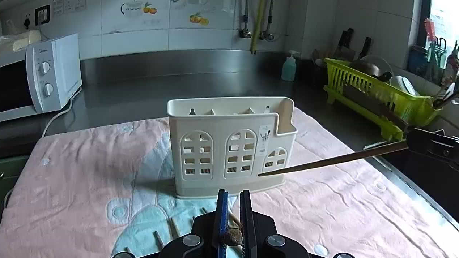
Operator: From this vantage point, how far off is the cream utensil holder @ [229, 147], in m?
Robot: 0.309 meters
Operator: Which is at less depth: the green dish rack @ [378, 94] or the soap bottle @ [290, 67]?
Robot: the green dish rack
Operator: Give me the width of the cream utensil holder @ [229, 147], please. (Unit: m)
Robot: 0.187 meters
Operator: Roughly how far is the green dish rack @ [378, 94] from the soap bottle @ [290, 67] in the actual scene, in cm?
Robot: 52.8 centimeters
